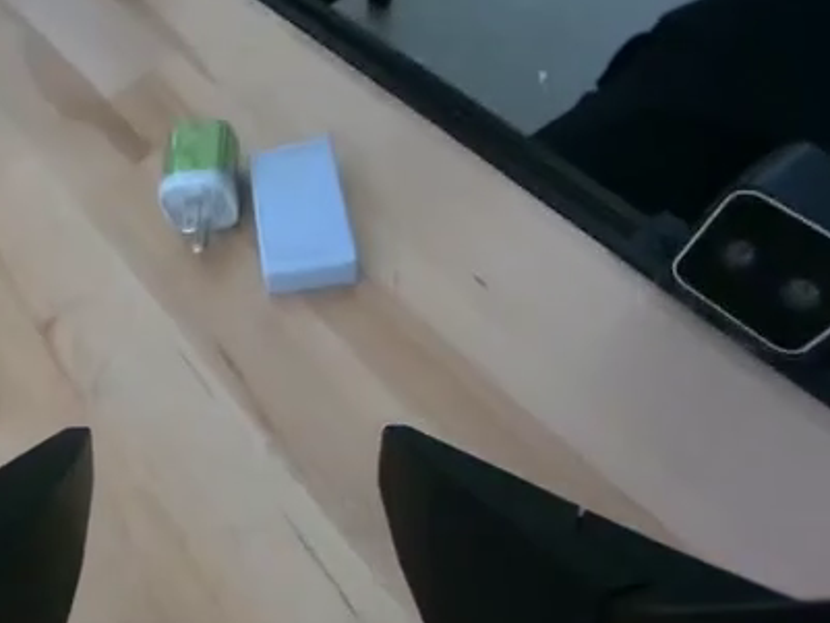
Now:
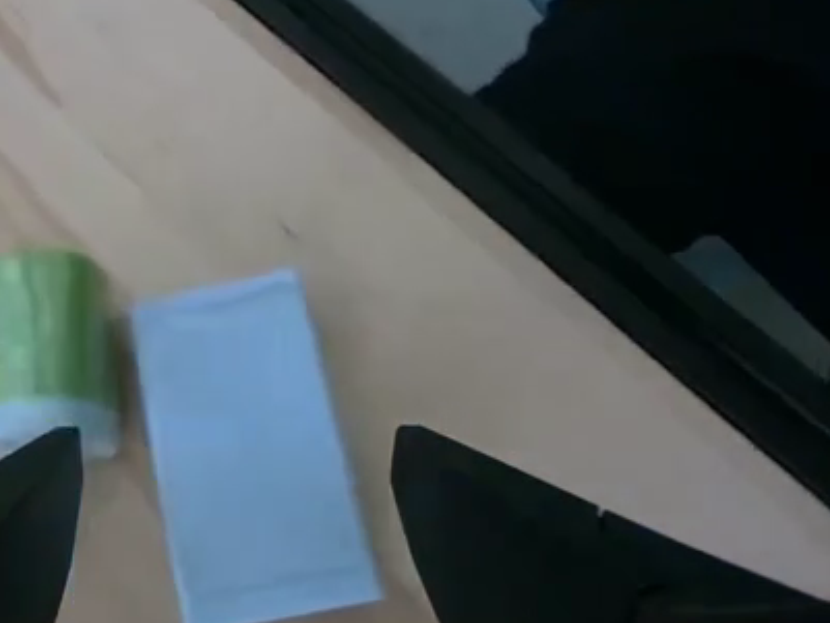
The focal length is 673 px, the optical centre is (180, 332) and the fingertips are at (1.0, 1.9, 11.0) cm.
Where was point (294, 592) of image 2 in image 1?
[315, 256]
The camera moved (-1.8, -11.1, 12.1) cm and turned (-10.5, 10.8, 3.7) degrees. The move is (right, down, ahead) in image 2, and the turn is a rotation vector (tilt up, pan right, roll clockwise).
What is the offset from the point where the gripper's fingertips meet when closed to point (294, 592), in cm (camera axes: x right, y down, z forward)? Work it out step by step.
In image 1: (315, 256)
Lens distortion: small
With the camera's turn undone = (315, 256) rotated by (10.5, -10.8, -3.7) degrees = (180, 125)
Parallax in y = 125 - 592 = -467 px
Pixels from centre = 125 - 332 = -207 px
Depth = (focal length * move down - pixels from centre * move ahead) / parallax = (673 * (-11.1) - (-207) * 12.1) / (-467) = (-7470.3 - (-2504.7)) / (-467) = -4965.6 / (-467) = 10.6 cm
Right of the camera = (x - centre x) * depth / focal length = (294 - 180) * 10.6 / 673 = 1.8 cm
Down from the camera = (y - centre y) * depth / focal length = (592 - 332) * 10.6 / 673 = 4.1 cm
Offset = (right, down, depth) - fingertips = (1.8, 4.1, 10.6) - (1.0, 1.9, 11.0) = (0.8, 2.2, -0.4) cm
Would the fingertips close on that exact spot? no
